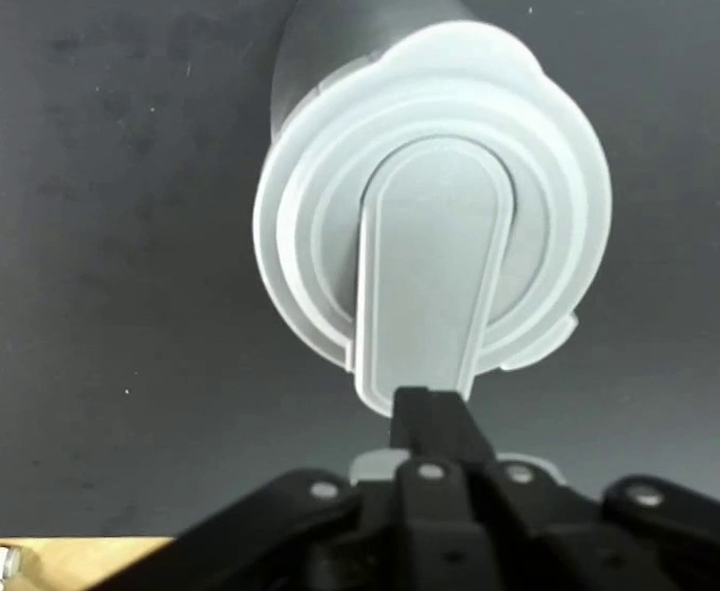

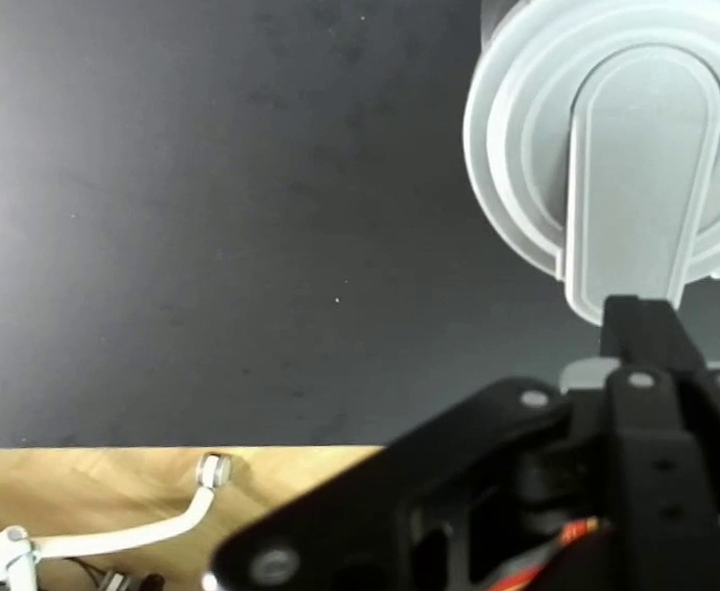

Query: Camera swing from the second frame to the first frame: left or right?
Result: right
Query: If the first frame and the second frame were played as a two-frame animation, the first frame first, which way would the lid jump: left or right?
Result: right
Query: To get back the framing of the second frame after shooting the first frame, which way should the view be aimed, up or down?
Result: down
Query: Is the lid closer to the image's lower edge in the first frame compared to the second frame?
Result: yes
